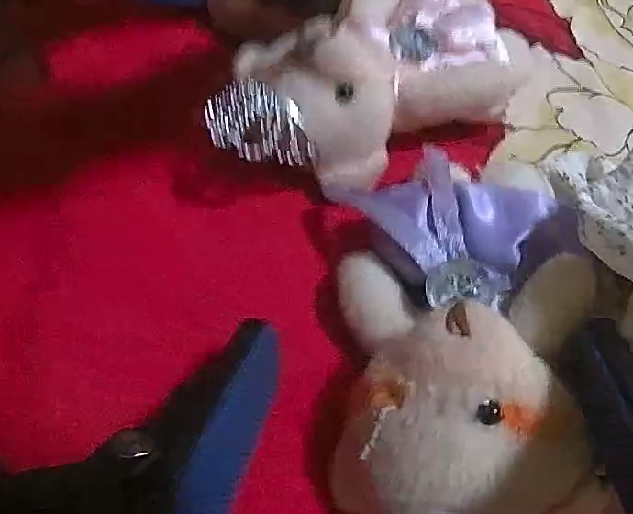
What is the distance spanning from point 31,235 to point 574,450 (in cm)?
14.8

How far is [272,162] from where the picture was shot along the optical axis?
16.8 centimetres

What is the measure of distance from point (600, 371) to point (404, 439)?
3.9 cm

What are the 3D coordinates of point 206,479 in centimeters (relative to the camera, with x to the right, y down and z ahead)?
(-1.9, 3.5, 8.5)

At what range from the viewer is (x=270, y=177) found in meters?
0.165

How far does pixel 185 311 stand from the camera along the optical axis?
0.143 m

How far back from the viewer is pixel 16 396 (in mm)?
127

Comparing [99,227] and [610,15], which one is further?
[610,15]

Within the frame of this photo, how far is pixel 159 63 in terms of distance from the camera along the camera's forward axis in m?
0.185

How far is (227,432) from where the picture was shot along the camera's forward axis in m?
0.094

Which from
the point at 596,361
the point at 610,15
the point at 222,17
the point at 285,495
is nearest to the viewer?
the point at 596,361

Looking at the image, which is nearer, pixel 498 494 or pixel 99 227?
pixel 498 494

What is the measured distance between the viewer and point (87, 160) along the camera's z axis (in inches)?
6.43

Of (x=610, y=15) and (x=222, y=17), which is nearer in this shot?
(x=222, y=17)

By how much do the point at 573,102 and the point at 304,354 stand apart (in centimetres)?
13.7

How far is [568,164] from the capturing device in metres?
0.163

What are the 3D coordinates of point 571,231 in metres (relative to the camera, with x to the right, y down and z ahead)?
(0.062, -0.005, 0.129)

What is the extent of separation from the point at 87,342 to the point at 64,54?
0.109 meters

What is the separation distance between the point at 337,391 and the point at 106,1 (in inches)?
6.72

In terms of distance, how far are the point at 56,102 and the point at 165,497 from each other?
14.6cm

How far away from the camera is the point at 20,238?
0.148 meters

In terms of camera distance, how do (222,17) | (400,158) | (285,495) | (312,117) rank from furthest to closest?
1. (222,17)
2. (400,158)
3. (312,117)
4. (285,495)

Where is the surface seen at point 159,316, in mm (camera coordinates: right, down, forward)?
(-41, 16, 142)
